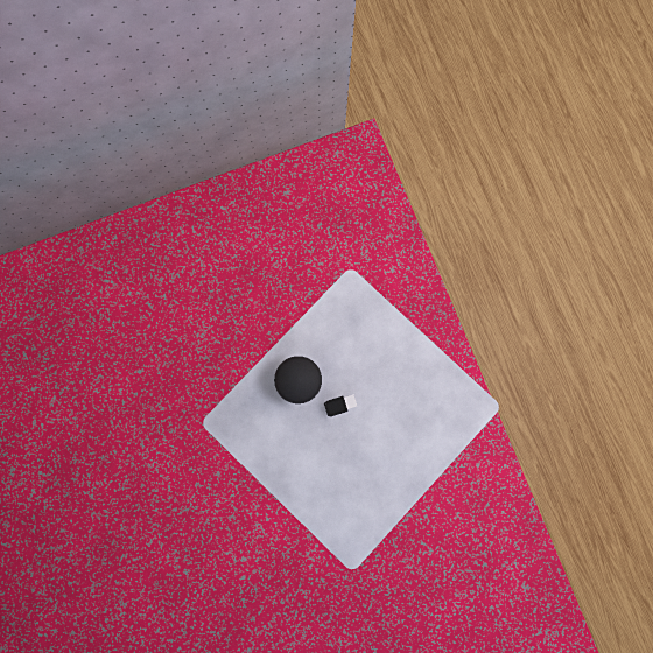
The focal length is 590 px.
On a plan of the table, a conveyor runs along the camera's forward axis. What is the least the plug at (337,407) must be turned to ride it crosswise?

18°.

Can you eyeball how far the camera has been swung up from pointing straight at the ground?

7°.

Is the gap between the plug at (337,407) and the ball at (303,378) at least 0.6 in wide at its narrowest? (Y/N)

Y.

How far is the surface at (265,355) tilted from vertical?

88°.

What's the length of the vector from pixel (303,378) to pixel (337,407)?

3.2 in.

